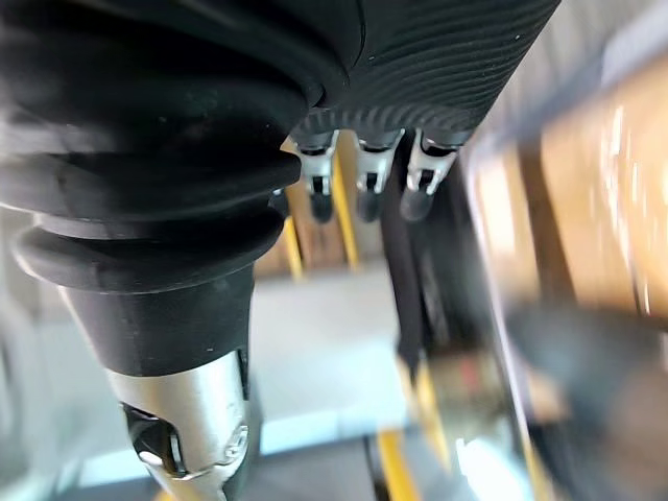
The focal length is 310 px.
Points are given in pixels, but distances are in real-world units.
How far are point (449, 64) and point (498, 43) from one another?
0.01m

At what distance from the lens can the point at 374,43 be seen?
0.202 ft

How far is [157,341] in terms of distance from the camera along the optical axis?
0.221ft

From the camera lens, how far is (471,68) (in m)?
0.08

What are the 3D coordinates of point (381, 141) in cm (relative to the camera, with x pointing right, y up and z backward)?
(2.3, 5.0, -12.8)

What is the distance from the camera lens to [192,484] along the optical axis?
88mm

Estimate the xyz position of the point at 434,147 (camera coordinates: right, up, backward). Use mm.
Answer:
(48, 51, -138)

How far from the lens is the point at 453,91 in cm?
8.8

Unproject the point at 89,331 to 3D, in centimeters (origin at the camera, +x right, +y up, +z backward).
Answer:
(-5.0, -1.4, -6.6)

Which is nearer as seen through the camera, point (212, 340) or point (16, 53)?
point (16, 53)

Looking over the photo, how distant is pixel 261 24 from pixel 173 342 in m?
0.06

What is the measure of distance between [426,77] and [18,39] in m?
0.08

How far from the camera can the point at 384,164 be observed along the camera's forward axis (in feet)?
0.51

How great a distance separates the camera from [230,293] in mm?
70

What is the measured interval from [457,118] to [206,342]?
10.1 cm

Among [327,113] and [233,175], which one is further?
[327,113]

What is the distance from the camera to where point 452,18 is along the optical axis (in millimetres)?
64

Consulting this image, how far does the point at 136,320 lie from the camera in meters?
0.06

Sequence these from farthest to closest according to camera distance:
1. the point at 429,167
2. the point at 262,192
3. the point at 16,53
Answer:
the point at 429,167, the point at 262,192, the point at 16,53

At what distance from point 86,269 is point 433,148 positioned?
13.3cm

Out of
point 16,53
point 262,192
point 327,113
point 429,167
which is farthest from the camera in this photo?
point 429,167

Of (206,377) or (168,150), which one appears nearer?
(168,150)

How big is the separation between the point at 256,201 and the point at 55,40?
39 millimetres
